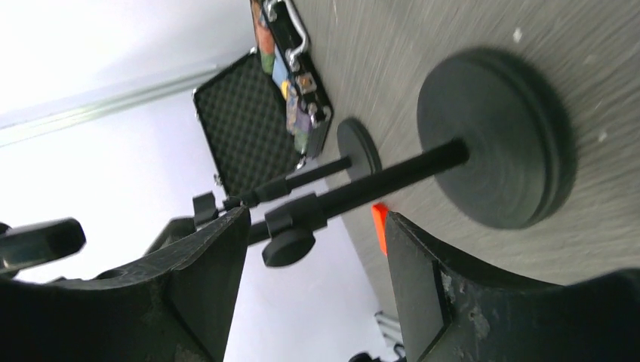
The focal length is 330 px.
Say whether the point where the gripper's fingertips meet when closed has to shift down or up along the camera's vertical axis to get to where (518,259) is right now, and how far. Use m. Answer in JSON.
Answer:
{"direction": "down", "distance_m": 0.036}

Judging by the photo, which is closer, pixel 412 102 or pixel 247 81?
pixel 412 102

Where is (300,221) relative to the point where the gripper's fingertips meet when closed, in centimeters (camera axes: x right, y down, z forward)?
(-0.8, 0.4, 2.3)

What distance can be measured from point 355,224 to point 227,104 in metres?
0.41

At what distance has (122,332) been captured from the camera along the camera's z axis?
0.190 feet

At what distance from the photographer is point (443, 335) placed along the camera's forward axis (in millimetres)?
78

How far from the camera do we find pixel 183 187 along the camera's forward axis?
0.78 meters

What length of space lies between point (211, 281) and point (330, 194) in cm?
9.1

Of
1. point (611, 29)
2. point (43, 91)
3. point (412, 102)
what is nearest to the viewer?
point (611, 29)

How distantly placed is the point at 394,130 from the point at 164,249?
268 mm

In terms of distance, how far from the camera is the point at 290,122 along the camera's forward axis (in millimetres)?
621

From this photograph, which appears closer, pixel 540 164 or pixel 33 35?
pixel 540 164

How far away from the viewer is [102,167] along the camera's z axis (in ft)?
2.54

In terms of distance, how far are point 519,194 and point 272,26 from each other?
451 millimetres

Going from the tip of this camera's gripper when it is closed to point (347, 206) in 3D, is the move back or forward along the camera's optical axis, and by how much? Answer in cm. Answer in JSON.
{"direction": "forward", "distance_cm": 3.1}

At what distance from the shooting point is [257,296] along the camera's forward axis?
721 millimetres

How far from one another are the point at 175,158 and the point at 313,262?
0.42 m

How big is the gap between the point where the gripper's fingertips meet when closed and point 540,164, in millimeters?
116

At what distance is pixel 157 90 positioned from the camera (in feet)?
2.70

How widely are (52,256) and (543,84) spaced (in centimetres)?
25.6

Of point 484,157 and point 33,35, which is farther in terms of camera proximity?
point 33,35

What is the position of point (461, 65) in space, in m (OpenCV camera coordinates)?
(0.081, -0.068, 0.189)

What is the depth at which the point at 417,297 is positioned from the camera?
0.320 feet

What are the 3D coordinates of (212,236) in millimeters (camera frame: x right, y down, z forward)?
(-36, 18, 108)

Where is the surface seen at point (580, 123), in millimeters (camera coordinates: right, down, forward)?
(117, -27, 147)

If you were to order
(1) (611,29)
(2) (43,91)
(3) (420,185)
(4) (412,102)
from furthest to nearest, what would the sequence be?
1. (2) (43,91)
2. (3) (420,185)
3. (4) (412,102)
4. (1) (611,29)

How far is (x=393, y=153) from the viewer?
348 mm
